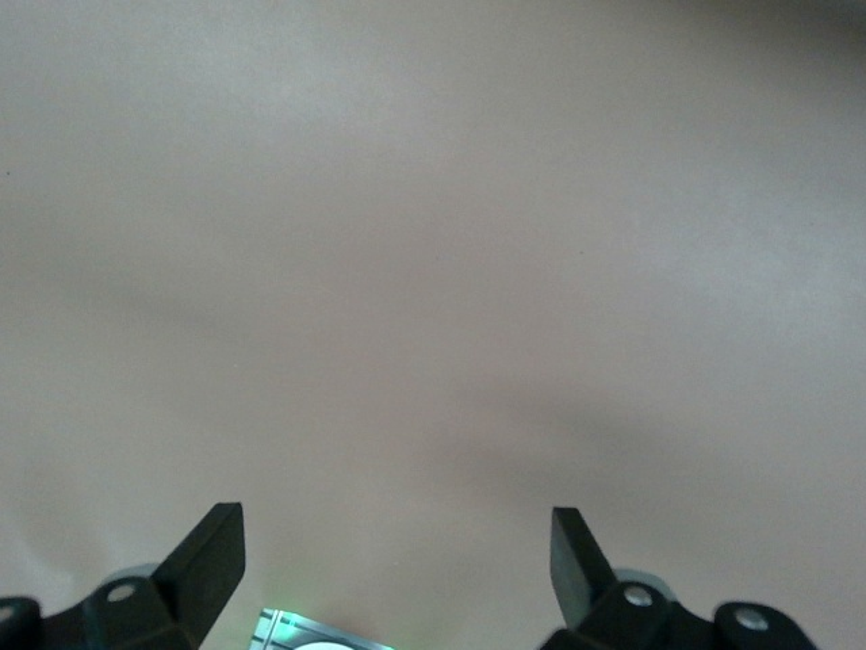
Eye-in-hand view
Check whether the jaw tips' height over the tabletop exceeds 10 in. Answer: Yes.
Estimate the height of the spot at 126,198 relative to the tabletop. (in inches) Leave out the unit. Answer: 0.0
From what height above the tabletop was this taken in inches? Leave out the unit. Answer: 22.6
